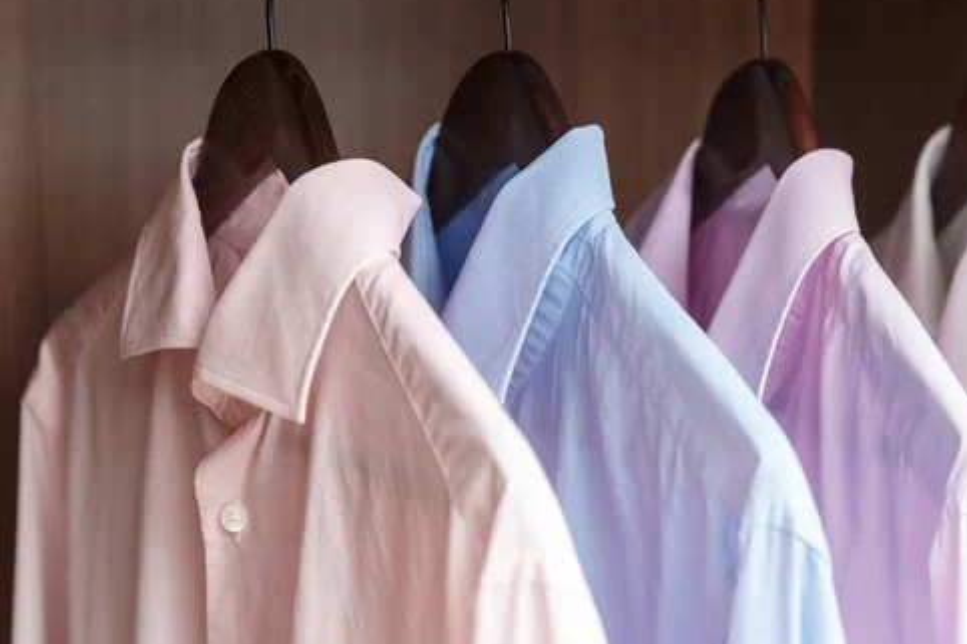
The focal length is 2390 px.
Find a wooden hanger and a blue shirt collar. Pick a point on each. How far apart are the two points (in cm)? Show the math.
Wooden hanger: pixel (753, 117), depth ≈ 113.6 cm
Blue shirt collar: pixel (506, 245), depth ≈ 103.8 cm
Offset across the image ≈ 13.0 cm
Depth offset = 113.6 - 103.8 = 9.8 cm
Total distance = √(offset across the image² + depth offset²) = √(13.0² + 9.8²) = 16.3 cm
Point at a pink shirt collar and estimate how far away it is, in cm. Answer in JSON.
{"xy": [267, 279], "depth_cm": 101.2}
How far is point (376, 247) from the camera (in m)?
0.996
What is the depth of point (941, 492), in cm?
98.5
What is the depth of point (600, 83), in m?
1.477
